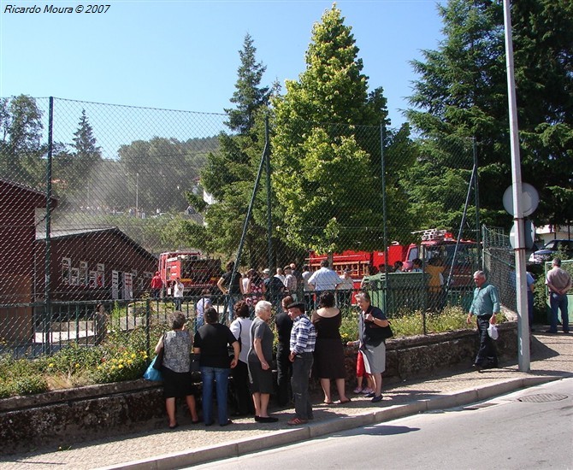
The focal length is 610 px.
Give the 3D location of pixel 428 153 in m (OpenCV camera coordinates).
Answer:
(6.14, -3.54, 26.55)

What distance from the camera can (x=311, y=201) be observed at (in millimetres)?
12945

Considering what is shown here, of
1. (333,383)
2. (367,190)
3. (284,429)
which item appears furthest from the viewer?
(367,190)

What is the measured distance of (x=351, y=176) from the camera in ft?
43.3

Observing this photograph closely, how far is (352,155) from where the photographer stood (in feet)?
45.0

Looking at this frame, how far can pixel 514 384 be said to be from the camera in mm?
10656

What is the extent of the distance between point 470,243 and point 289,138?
4964mm

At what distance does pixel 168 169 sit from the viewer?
9734mm

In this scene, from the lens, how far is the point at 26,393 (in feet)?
25.2

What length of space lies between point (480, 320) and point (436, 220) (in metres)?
13.2

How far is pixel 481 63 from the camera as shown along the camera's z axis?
91.5ft

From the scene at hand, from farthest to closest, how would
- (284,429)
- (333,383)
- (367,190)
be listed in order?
(367,190), (333,383), (284,429)

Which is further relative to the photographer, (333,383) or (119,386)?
(333,383)

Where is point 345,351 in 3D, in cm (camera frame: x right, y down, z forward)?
(100, 199, 1045)

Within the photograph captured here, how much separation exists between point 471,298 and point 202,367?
23.5ft

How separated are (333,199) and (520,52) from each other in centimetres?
1853

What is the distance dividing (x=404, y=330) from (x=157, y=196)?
17.3 ft

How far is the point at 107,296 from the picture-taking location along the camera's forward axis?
411 inches

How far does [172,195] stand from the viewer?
9.81 meters

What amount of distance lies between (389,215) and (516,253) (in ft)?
17.4

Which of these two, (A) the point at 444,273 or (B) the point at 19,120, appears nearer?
(B) the point at 19,120

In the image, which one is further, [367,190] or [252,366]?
[367,190]

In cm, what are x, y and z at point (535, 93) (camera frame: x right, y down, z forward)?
(1127, -640, 2769)
